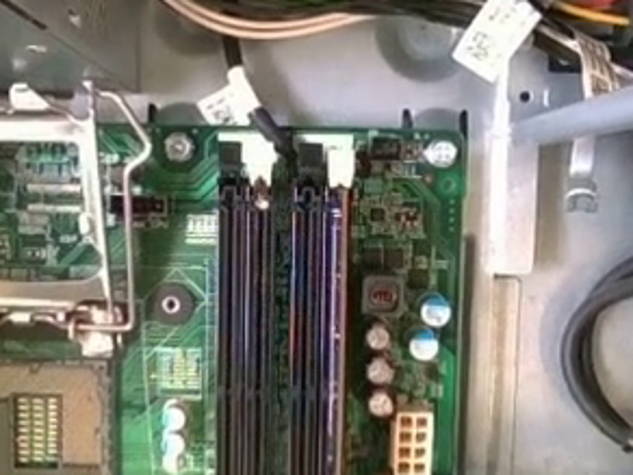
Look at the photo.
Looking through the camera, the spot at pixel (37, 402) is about 23.7 centimetres away.
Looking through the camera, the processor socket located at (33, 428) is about 23.8 centimetres away.
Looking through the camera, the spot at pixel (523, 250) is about 24.6 centimetres away.
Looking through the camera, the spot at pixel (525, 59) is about 24.2 centimetres away.
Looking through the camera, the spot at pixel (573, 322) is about 25.0 centimetres away.
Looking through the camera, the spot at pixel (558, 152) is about 25.3 centimetres away.
